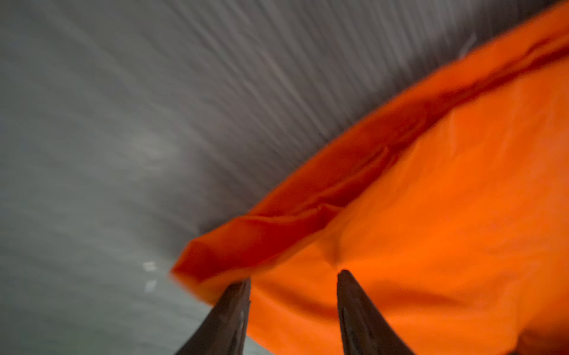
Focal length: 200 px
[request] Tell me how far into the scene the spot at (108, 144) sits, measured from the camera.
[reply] 6.4 centimeters.
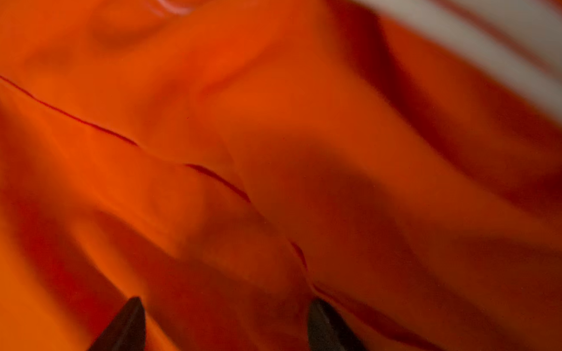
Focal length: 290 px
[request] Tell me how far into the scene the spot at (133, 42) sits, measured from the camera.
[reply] 7.9 centimeters.
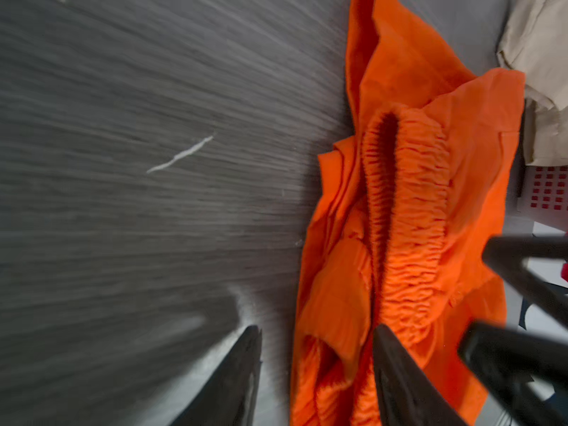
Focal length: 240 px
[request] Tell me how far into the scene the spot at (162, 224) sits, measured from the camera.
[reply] 8.5 centimeters.
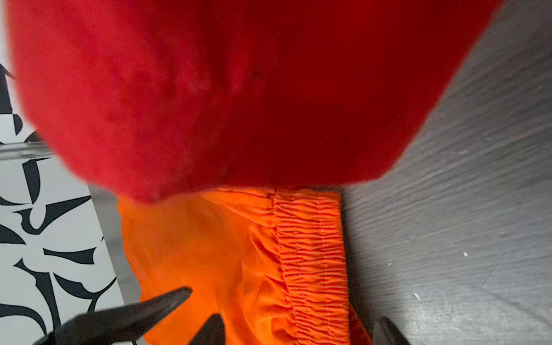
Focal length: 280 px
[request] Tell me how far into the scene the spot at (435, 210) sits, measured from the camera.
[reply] 15.3 centimeters.
